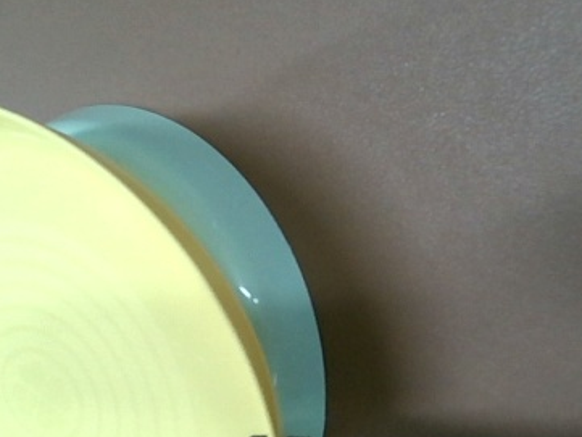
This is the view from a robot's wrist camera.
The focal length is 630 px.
Prompt: Find a green plate. Give the pixel, then the depth in centimetres.
Response: (250, 249), 19.2 centimeters

Prompt: What's the distance to the yellow plate located at (15, 360) from the camera position?
Response: I'd say 19.9 centimeters.

